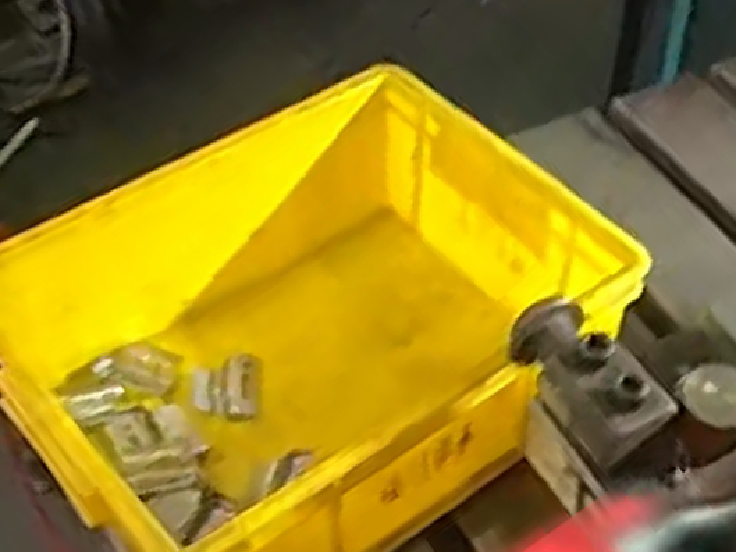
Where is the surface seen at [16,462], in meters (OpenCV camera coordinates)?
(-0.614, 0.326, 1.974)

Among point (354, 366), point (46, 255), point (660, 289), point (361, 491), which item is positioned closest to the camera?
point (361, 491)

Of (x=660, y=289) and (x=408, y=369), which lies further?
(x=660, y=289)

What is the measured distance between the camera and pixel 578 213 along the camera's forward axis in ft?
2.314

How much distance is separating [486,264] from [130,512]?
0.998ft

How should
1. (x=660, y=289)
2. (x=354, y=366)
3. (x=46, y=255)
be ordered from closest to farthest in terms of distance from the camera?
(x=46, y=255), (x=354, y=366), (x=660, y=289)

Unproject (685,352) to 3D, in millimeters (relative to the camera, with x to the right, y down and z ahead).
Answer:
(167, 40, 579)

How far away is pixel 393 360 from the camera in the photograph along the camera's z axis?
0.776 m

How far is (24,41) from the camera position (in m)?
2.592

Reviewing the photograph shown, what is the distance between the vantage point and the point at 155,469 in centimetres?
69.6

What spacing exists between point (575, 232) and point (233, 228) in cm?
24.1

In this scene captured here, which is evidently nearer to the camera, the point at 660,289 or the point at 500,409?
the point at 500,409

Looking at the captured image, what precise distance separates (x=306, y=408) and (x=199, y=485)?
10.5cm

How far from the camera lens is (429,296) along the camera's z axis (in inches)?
31.00

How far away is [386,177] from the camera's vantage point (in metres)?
0.842

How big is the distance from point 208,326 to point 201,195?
100mm

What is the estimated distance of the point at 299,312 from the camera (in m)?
0.797

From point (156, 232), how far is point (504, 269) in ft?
0.769

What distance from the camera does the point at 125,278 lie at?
0.759 m

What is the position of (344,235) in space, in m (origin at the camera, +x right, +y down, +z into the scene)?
(-0.018, -0.030, 0.841)

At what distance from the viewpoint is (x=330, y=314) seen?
79.3 cm

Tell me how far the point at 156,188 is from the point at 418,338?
204 mm

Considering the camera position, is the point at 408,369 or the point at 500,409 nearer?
the point at 500,409
